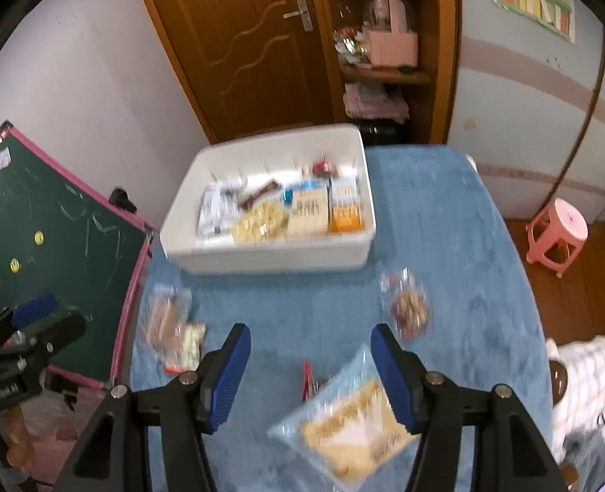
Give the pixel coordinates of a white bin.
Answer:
(269,257)

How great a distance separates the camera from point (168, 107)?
1.108 m

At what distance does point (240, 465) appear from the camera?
22.6 centimetres

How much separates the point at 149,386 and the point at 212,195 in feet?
1.166

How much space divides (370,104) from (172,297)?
3.531 ft

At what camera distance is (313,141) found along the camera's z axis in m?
0.435

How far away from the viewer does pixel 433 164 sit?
1.430 ft

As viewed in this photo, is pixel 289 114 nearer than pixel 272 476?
No

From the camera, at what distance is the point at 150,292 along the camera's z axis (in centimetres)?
40.5

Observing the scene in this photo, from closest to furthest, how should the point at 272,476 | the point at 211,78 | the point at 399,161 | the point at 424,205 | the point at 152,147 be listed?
the point at 272,476, the point at 424,205, the point at 399,161, the point at 152,147, the point at 211,78

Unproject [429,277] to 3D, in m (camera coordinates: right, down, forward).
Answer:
(0.177, 0.042, 0.319)

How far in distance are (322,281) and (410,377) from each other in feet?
0.917

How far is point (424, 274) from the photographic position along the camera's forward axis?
32.3 cm

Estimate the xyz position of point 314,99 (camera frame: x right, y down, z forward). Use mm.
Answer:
(66, -868, 1309)

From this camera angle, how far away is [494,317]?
26.2 cm

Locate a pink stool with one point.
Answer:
(558, 234)

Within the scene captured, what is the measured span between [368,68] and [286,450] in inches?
41.55

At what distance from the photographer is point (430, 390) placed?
0.211 ft

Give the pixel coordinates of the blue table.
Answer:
[466,234]

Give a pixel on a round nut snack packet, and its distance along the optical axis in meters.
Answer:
(408, 308), 0.278 meters

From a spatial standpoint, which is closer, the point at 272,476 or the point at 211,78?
the point at 272,476
